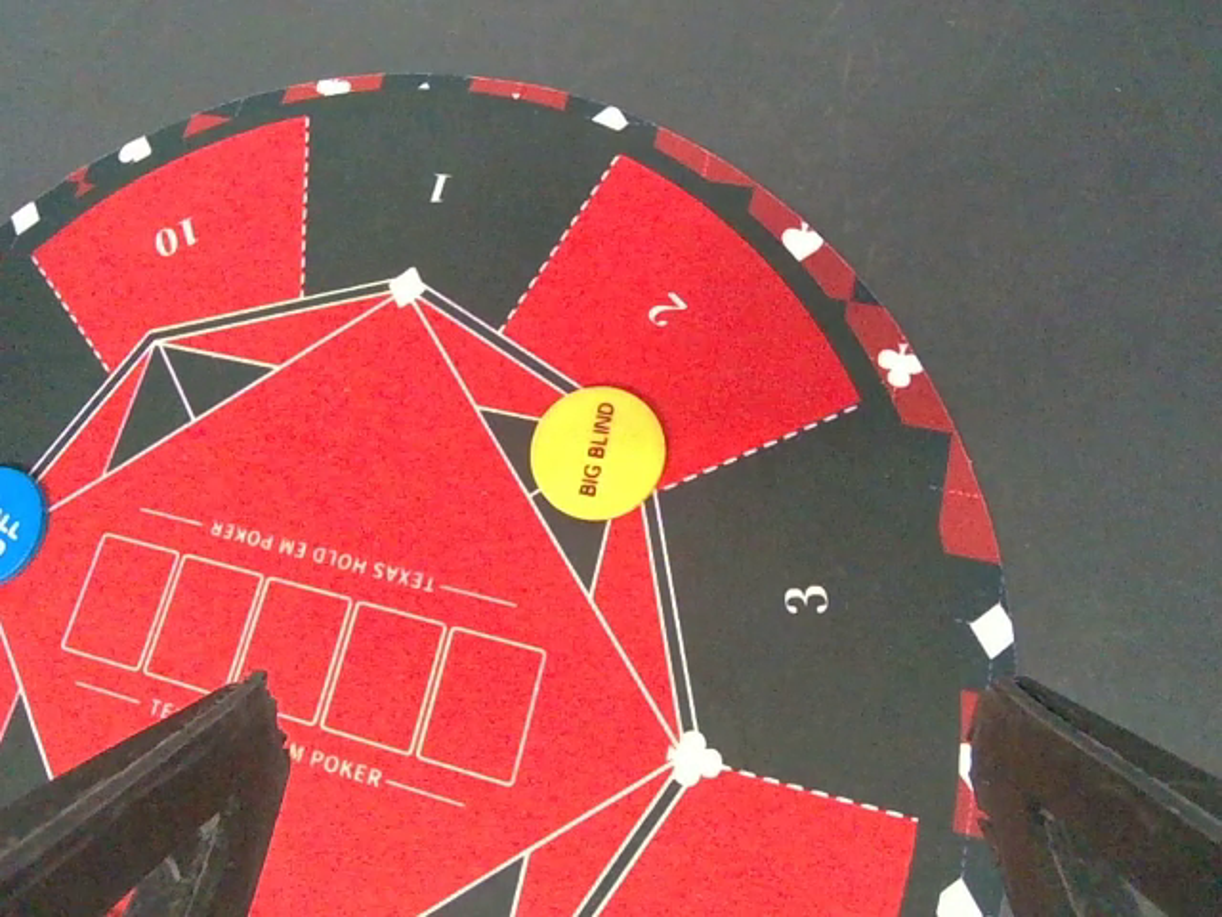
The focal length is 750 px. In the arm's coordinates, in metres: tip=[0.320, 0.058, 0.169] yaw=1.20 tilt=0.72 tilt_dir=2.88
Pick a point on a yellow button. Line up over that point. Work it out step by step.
Yellow button: at (600, 444)
Going straight down, the gripper lands at: (672, 685)
Gap right in the image ≈ -0.022 m
Gap up in the image ≈ 0.082 m
Image right, in the arm's axes = (cos(yaw), sin(yaw)) = (cos(1.20), sin(1.20)) = (0.362, 0.932)
Image up, in the arm's axes = (-sin(yaw), cos(yaw)) = (-0.932, 0.362)
Move = gap right × image right + gap up × image up = -0.022 × (0.362, 0.932) + 0.082 × (-0.932, 0.362) = (-0.084, 0.009) m
New position = tip + move = (0.320, 0.058) + (-0.084, 0.009) = (0.236, 0.067) m
Length of the move = √((-0.084)² + 0.009²) = 0.084 m
Already lined up (within 0.02 m)? 0.084 ≥ 0.02, so no
